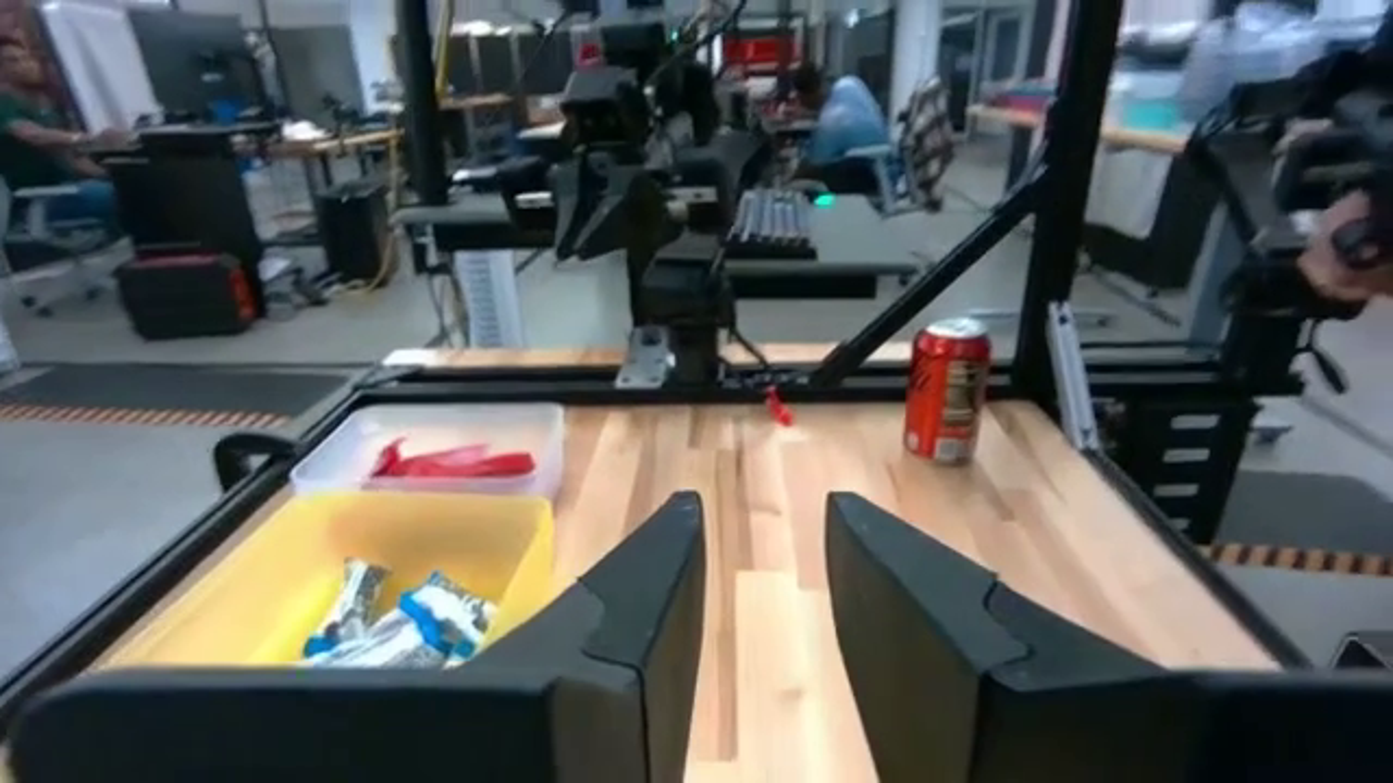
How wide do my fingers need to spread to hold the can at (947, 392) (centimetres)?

around 6.3 cm

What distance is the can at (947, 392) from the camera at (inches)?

around 23.4 in

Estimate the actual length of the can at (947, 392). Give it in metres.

around 0.126 m

